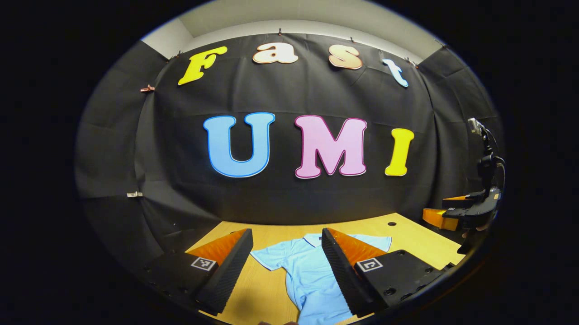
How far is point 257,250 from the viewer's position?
49.2cm

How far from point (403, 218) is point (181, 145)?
4.349ft

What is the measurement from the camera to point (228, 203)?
0.676m

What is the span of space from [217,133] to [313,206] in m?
0.598

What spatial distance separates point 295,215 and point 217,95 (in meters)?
0.784

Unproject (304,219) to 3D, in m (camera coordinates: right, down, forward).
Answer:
(0.060, 0.315, 0.711)

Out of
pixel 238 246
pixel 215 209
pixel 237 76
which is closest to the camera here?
pixel 238 246

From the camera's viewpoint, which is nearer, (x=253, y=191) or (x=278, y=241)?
(x=278, y=241)

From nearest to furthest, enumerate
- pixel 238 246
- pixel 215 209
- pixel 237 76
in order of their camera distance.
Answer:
1. pixel 238 246
2. pixel 237 76
3. pixel 215 209

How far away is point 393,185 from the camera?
2.201ft

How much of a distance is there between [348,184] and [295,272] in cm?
49.9

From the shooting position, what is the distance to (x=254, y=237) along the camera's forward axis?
59.9cm

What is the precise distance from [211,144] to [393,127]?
91.6 cm

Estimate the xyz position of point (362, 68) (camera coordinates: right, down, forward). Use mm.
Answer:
(392, -620, 568)

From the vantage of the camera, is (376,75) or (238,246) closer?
(238,246)

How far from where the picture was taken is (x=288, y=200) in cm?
67.4

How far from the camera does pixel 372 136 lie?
2.053 feet

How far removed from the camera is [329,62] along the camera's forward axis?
1.871 feet

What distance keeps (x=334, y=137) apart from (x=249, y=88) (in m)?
0.483

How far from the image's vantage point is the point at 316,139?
0.624m

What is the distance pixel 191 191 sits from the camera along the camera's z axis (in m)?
0.625

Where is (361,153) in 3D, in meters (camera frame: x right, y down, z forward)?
(0.326, -0.064, 0.637)

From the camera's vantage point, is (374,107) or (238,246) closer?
(238,246)
